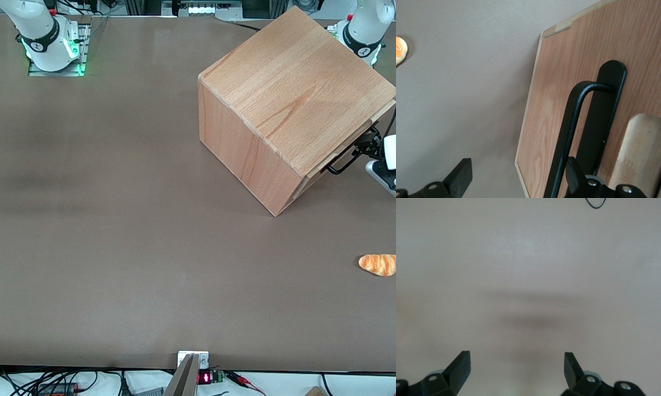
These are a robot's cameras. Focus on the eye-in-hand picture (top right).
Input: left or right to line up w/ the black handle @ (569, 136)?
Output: Right.
